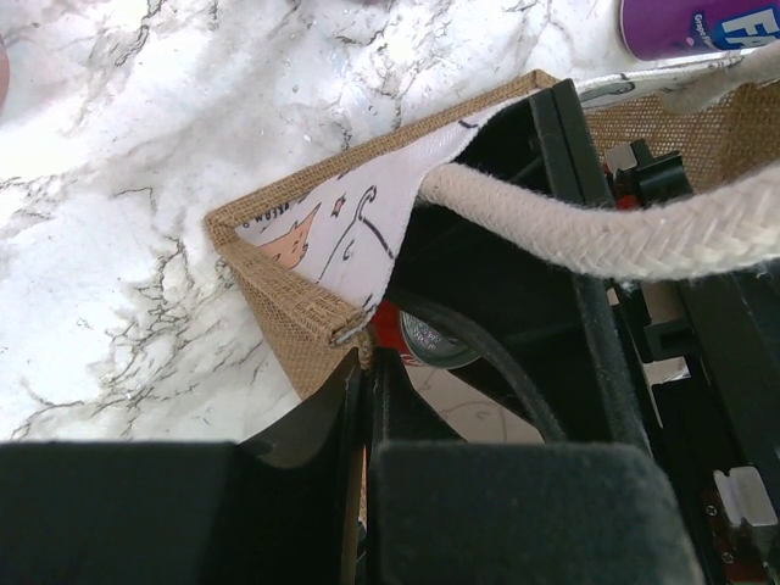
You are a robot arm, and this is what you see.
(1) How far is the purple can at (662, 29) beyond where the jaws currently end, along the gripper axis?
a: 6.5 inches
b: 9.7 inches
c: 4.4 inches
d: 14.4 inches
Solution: b
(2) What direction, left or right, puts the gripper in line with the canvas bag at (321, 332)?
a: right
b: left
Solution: b
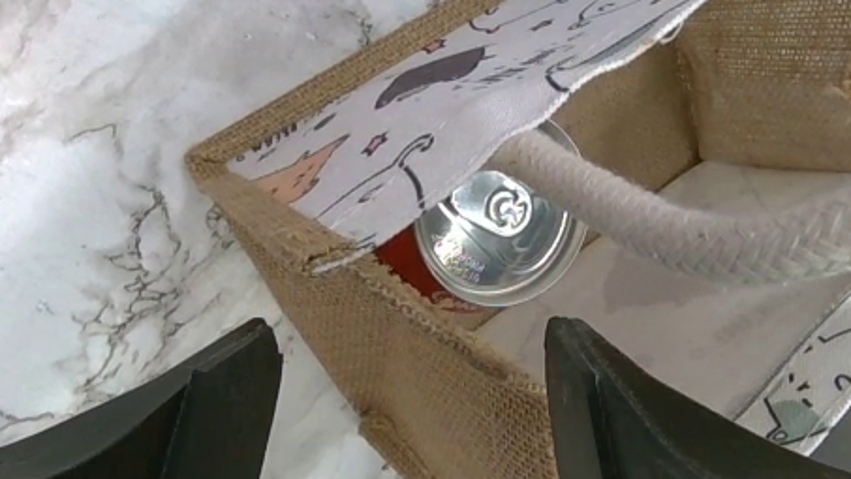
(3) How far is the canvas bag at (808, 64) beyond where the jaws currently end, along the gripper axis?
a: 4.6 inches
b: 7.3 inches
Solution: a
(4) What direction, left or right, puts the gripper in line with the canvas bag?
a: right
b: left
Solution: a
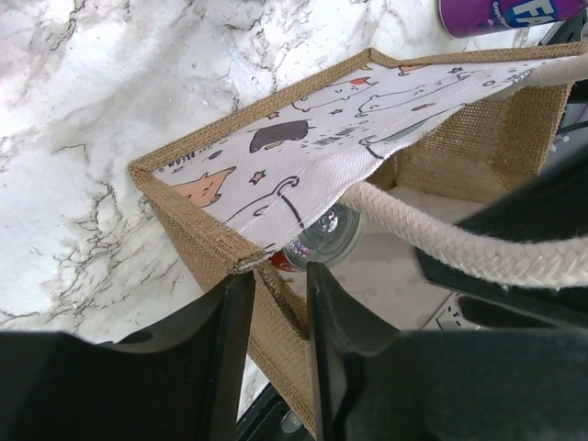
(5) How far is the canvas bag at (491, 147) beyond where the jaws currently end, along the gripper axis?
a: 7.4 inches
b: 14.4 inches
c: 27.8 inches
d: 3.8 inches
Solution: d
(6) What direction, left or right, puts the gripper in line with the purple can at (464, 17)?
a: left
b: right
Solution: b
